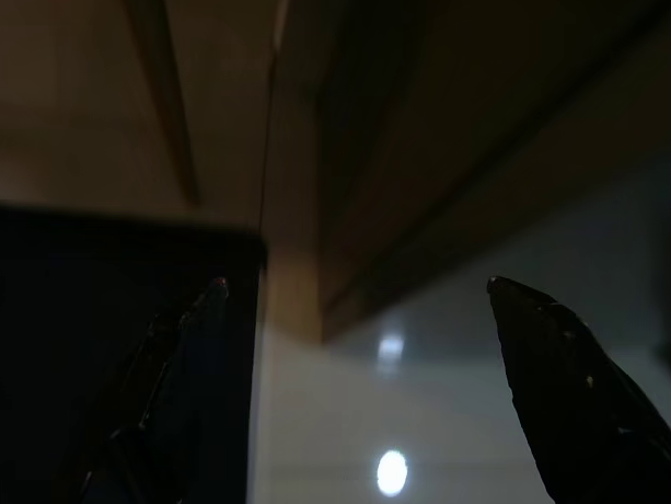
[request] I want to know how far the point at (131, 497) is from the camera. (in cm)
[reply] The point at (131, 497) sits about 6.5 centimetres away.
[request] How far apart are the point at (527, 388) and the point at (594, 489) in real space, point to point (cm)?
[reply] That's roughly 2.3 centimetres.
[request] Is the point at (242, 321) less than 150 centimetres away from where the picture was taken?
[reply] Yes.
